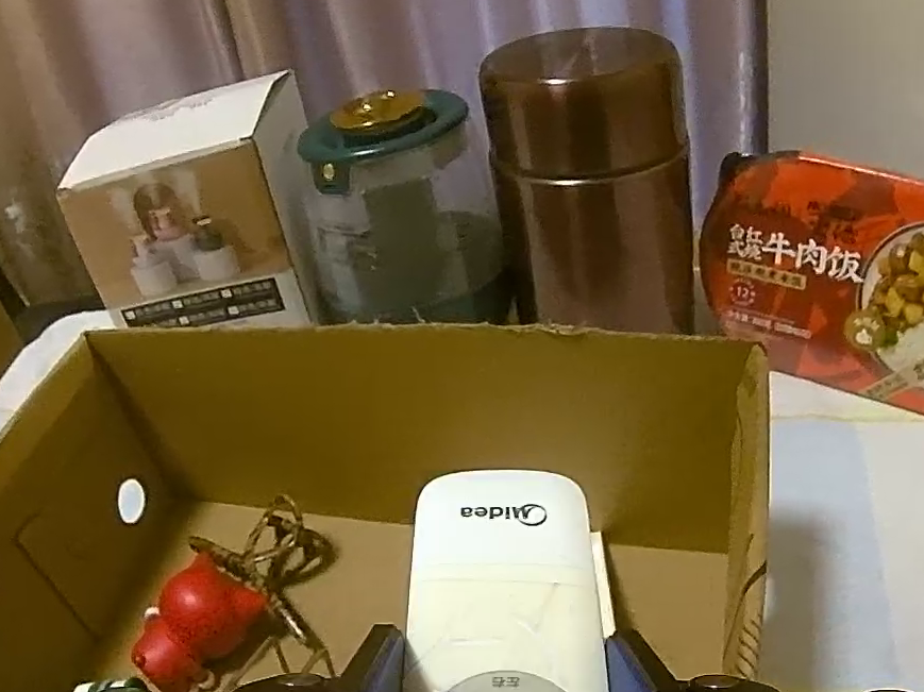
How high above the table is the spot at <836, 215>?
about 9.8 cm
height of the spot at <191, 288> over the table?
about 9.2 cm
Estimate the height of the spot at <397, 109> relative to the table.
about 16.1 cm
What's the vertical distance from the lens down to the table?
about 31.1 cm
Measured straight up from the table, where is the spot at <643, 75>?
about 18.0 cm
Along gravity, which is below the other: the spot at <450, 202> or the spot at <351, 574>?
the spot at <351, 574>
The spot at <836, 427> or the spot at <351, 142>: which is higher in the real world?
the spot at <351, 142>
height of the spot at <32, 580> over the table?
about 6.3 cm
